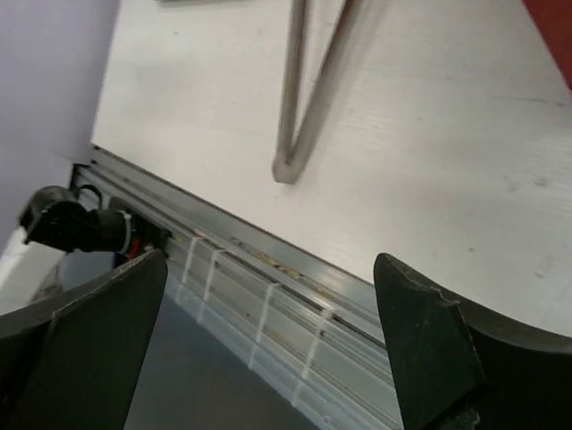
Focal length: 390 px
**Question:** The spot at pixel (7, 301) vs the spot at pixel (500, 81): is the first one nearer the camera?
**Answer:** No

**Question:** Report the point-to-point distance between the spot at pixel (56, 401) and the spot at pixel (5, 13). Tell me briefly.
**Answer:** ~33.0 in

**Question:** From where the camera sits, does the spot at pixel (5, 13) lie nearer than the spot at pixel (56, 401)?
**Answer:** No

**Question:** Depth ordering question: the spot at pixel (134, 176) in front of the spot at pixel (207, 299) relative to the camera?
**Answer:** No

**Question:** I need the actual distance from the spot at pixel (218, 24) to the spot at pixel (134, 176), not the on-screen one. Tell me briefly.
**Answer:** Roughly 11.0 in.

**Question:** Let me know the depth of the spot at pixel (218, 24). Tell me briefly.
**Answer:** Roughly 19.5 in from the viewpoint.

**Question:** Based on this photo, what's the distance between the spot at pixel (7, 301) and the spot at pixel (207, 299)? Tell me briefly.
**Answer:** Somewhere around 10.7 in.

